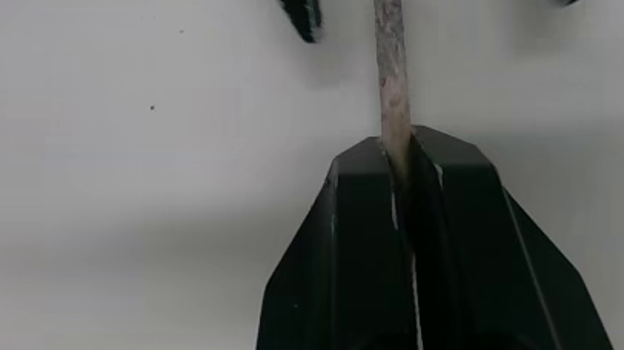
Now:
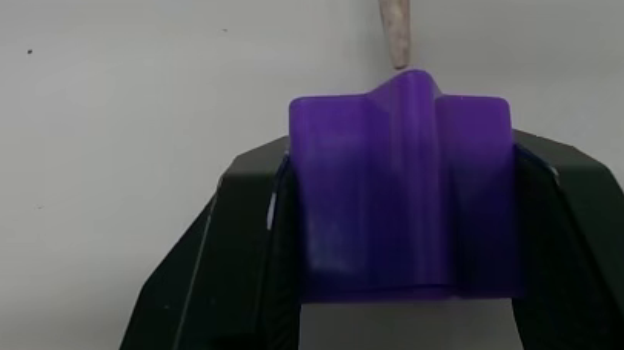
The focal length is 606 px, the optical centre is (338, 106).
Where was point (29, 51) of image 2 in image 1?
[149, 105]
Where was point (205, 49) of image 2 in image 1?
[311, 81]
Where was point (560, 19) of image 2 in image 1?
out of view
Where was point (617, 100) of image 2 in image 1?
out of view
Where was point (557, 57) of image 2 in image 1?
out of view
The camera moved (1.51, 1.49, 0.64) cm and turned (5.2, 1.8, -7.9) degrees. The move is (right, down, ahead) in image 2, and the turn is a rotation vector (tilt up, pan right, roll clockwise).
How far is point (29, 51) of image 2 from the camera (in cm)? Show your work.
In image 1: (149, 105)
Lens distortion: small
Without the rotation = (149, 105) rotated by (-5.2, -1.8, 7.9) degrees = (126, 133)
Parallax in x = 126 - 29 = 97 px
Pixels from centre = 126 - 338 = -212 px
Depth = (focal length * move right - pixels from centre * move ahead) / parallax = (606 * 1.51 - (-212) * 0.64) / 97 = (915.06 - (-135.68)) / 97 = 1050.74 / 97 = 10.8 cm
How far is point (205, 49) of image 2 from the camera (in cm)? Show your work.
In image 1: (311, 81)
Lens distortion: small
Without the rotation = (311, 81) rotated by (-5.2, -1.8, 7.9) degrees = (292, 131)
Parallax in x = 292 - 205 = 87 px
Pixels from centre = 292 - 338 = -46 px
Depth = (focal length * move right - pixels from centre * move ahead) / parallax = (606 * 1.51 - (-46) * 0.64) / 87 = (915.06 - (-29.44)) / 87 = 944.5 / 87 = 10.9 cm
